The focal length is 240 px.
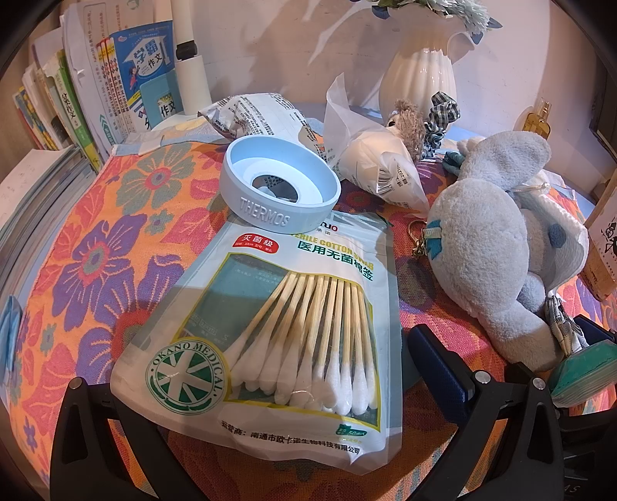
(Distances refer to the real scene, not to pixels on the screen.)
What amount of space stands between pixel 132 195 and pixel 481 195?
272mm

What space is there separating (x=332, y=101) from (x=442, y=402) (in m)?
0.17

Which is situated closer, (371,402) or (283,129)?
(371,402)

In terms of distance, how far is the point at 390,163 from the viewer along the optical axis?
127 millimetres

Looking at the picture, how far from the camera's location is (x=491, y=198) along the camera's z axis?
0.267 ft

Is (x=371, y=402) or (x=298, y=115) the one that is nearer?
(x=371, y=402)

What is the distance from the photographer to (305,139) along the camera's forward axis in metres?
0.16

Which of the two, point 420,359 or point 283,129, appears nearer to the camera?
point 420,359

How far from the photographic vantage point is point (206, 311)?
0.08 metres

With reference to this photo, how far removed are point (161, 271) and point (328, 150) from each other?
133mm

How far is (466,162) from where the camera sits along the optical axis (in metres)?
0.11

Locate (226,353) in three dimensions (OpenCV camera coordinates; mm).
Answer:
(-26, 31, 70)

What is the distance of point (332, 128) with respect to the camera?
0.445 ft

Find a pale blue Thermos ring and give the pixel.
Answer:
(280, 184)

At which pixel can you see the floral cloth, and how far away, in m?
(116, 239), 0.149 m

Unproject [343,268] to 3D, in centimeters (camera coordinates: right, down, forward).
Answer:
(1.8, 0.5, 11.0)

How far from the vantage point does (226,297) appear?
0.09m

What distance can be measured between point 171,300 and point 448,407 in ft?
0.37

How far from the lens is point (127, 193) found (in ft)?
0.61
